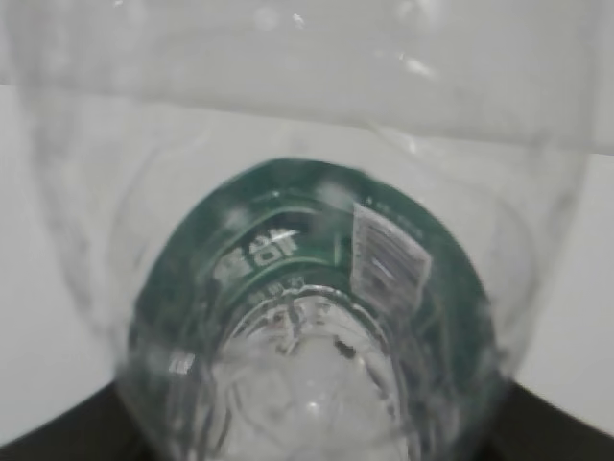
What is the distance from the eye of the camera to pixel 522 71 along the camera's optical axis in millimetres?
448

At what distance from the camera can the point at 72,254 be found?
37.6 cm

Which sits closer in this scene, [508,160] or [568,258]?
[568,258]

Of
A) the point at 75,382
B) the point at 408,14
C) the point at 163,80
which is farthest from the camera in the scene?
the point at 163,80

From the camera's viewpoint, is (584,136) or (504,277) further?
(584,136)

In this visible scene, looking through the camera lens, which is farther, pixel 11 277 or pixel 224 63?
pixel 224 63

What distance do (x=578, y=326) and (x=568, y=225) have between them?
0.352ft

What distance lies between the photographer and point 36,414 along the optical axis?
0.28m

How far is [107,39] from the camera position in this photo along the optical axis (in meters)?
0.50

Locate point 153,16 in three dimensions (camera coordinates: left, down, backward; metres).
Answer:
(0.156, -0.196, -0.474)

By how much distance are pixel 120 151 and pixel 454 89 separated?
33.9 centimetres

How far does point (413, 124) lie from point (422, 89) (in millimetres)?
41

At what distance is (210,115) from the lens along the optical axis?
52.6 centimetres

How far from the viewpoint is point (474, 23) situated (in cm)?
42.5

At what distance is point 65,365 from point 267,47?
335mm

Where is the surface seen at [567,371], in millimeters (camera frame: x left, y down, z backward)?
(-167, 102, -307)

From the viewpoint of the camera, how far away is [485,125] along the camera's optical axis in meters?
0.49

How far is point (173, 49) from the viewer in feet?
1.63

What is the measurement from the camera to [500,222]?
1.342ft

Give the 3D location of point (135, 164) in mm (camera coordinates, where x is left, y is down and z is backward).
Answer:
(169, -47, -459)

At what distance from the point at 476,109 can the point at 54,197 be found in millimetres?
413

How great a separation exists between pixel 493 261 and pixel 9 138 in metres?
0.48

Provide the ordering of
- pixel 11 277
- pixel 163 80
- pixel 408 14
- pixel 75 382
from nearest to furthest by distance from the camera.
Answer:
pixel 75 382, pixel 11 277, pixel 408 14, pixel 163 80
